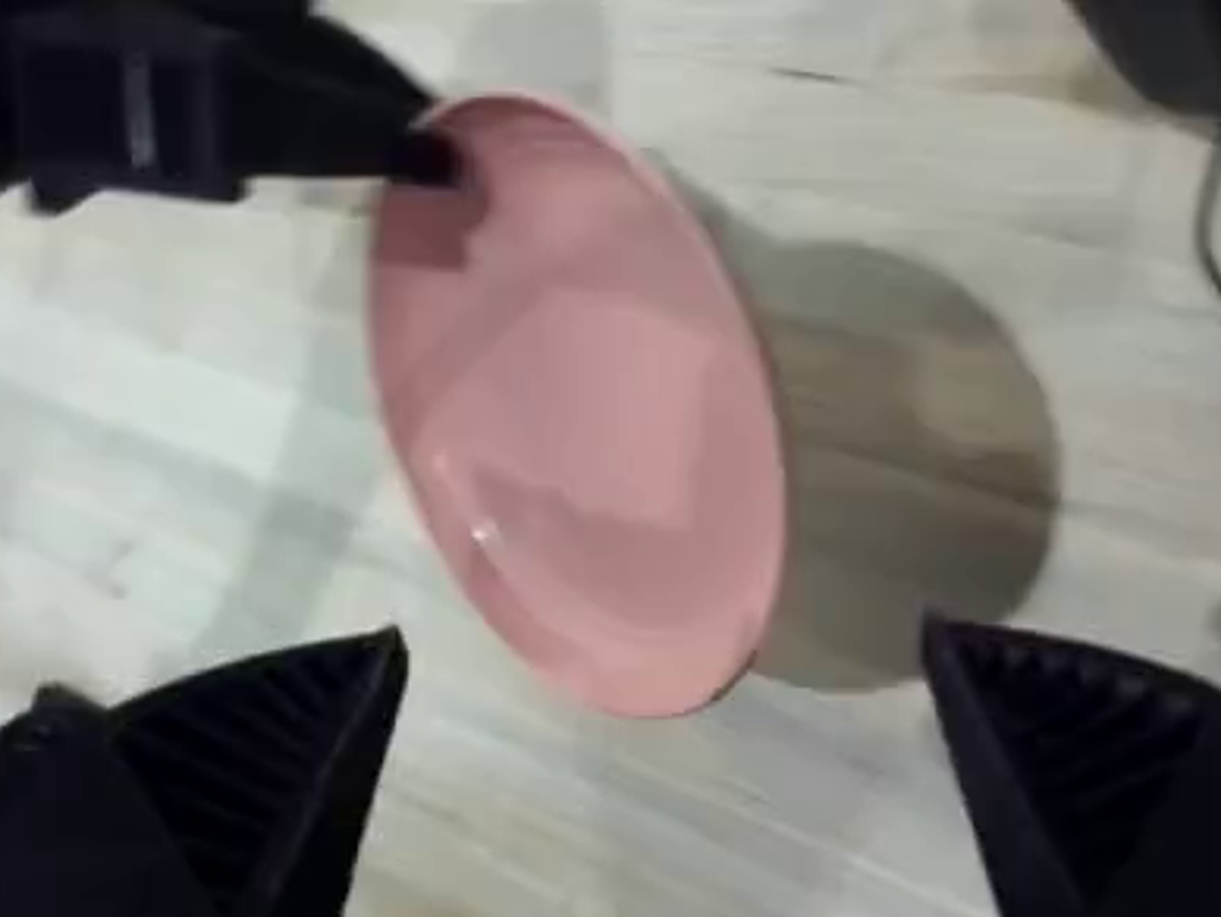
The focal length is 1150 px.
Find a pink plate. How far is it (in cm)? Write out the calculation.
Location: (575, 387)
Edges: (456, 105), (705, 702)
Size in pixels = sqrt((705 - 456)^2 + (702 - 105)^2) = 647 px
Actual size: about 16.9 cm
Distance = focal length * actual size / size in pixels = 1150 * 16.9 / 647 = 30.0 cm
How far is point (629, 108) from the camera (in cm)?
48.5
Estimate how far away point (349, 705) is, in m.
0.17
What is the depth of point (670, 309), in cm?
29.0
